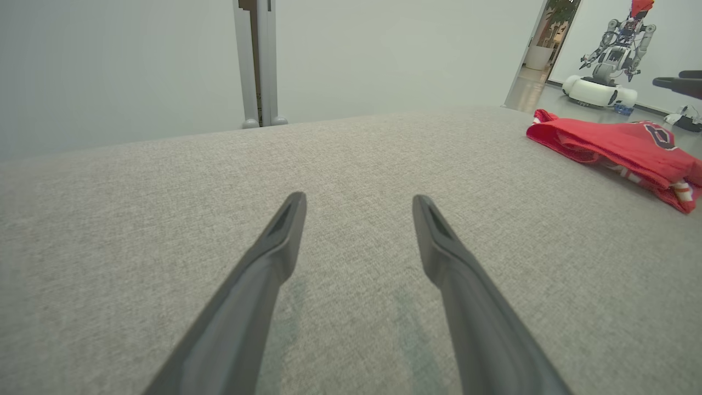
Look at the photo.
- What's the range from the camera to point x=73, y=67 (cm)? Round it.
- 43 cm
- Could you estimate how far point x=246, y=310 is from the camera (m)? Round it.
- 0.06 m
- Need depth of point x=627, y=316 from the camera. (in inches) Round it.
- 5 in
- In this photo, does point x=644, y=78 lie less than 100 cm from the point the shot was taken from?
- No
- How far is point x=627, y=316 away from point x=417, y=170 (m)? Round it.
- 0.15 m
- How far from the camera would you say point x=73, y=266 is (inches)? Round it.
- 4 in
